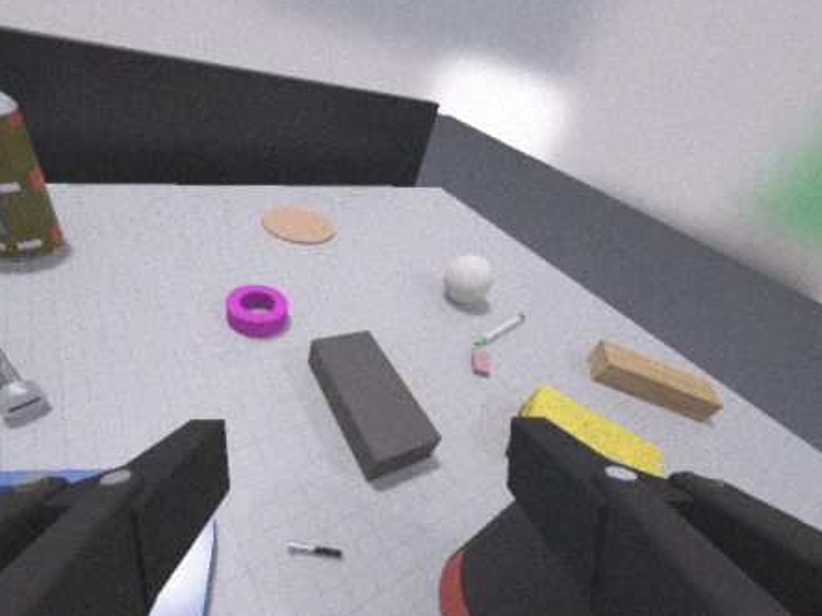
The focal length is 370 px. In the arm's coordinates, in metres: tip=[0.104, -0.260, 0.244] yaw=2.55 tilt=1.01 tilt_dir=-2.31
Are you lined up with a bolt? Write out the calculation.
Bolt: at (314, 550)
Spot straight below the gripper: (307, 592)
Offset right in the image: about 0.002 m
Offset up in the image: about 0.019 m
Image right, in the arm's axes = (cos(yaw), sin(yaw)) = (cos(2.55), sin(2.55)) = (-0.830, 0.558)
Image up, in the arm's axes = (-sin(yaw), cos(yaw)) = (-0.558, -0.830)
Move = offset right * image right + offset up * image up = 0.002 * (-0.830, 0.558) + 0.019 * (-0.558, -0.830) = (-0.012, -0.015) m
Goal = tip + move = (0.104, -0.260) + (-0.012, -0.015) = (0.092, -0.275) m
Distance to move = sqrt((-0.012)^2 + (-0.015)^2) = 0.019 m
Lined up (within 0.02 m)? 0.019 < 0.02, so yes
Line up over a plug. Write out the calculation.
Plug: at (479, 362)
Spot straight below the gripper: (307, 592)
Offset right in the image: about 0.146 m
Offset up in the image: about 0.199 m
Image right, in the arm's axes = (cos(yaw), sin(yaw)) = (cos(2.55), sin(2.55)) = (-0.830, 0.558)
Image up, in the arm's axes = (-sin(yaw), cos(yaw)) = (-0.558, -0.830)
Move = offset right * image right + offset up * image up = 0.146 * (-0.830, 0.558) + 0.199 * (-0.558, -0.830) = (-0.232, -0.084) m
Goal = tip + move = (0.104, -0.260) + (-0.232, -0.084) = (-0.128, -0.344) m
Distance to move = sqrt((-0.232)^2 + (-0.084)^2) = 0.247 m
Already lined up (within 0.02 m)? 0.247 >= 0.02, so no
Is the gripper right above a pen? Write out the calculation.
Pen: at (490, 336)
Spot straight below the gripper: (307, 592)
Offset right in the image: about 0.171 m
Offset up in the image: about 0.245 m
Image right, in the arm's axes = (cos(yaw), sin(yaw)) = (cos(2.55), sin(2.55)) = (-0.830, 0.558)
Image up, in the arm's axes = (-sin(yaw), cos(yaw)) = (-0.558, -0.830)
Move = offset right * image right + offset up * image up = 0.171 * (-0.830, 0.558) + 0.245 * (-0.558, -0.830) = (-0.279, -0.108) m
Goal = tip + move = (0.104, -0.260) + (-0.279, -0.108) = (-0.175, -0.368) m
Distance to move = sqrt((-0.279)^2 + (-0.108)^2) = 0.299 m
Lined up (within 0.02 m)? 0.299 >= 0.02, so no
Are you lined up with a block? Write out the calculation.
Block: at (372, 403)
Spot straight below the gripper: (307, 592)
Offset right in the image: about 0.031 m
Offset up in the image: about 0.113 m
Image right, in the arm's axes = (cos(yaw), sin(yaw)) = (cos(2.55), sin(2.55)) = (-0.830, 0.558)
Image up, in the arm's axes = (-sin(yaw), cos(yaw)) = (-0.558, -0.830)
Move = offset right * image right + offset up * image up = 0.031 * (-0.830, 0.558) + 0.113 * (-0.558, -0.830) = (-0.089, -0.076) m
Goal = tip + move = (0.104, -0.260) + (-0.089, -0.076) = (0.015, -0.336) m
Distance to move = sqrt((-0.089)^2 + (-0.076)^2) = 0.117 m
Lined up (within 0.02 m)? 0.117 >= 0.02, so no
